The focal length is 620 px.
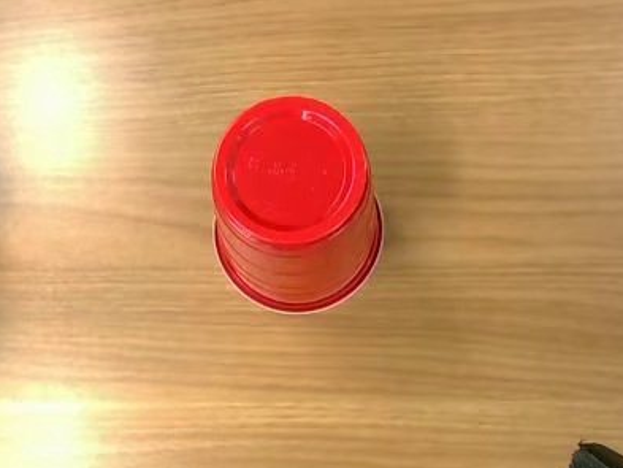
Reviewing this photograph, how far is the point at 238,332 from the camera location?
34.4cm

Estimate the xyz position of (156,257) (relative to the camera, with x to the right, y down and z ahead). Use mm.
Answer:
(-91, 14, 353)

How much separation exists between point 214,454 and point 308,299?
0.100m

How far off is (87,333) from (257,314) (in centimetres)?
9.9

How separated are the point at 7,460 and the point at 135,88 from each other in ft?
0.759

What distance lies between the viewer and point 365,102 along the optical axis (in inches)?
14.63

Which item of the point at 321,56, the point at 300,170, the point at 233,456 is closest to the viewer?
the point at 300,170

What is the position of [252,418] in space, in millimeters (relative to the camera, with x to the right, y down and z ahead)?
(-33, 101, 335)

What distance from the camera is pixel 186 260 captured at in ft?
1.157

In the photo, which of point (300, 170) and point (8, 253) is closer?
point (300, 170)

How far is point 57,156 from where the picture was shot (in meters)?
0.366

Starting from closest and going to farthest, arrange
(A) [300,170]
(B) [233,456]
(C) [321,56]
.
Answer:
1. (A) [300,170]
2. (B) [233,456]
3. (C) [321,56]

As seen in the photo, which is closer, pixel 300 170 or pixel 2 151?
pixel 300 170

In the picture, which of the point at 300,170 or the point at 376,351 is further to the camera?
the point at 376,351

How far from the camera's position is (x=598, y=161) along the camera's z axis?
364 mm

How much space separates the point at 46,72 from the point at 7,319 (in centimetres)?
15.6

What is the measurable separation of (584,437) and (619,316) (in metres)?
0.068

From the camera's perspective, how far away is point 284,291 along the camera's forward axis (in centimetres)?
31.1

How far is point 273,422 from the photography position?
33.4 cm

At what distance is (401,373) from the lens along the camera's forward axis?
0.340 m

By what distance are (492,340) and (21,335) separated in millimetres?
267

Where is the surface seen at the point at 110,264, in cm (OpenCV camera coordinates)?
(-11.8, 1.8, 35.2)

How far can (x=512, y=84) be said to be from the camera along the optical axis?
0.373 meters
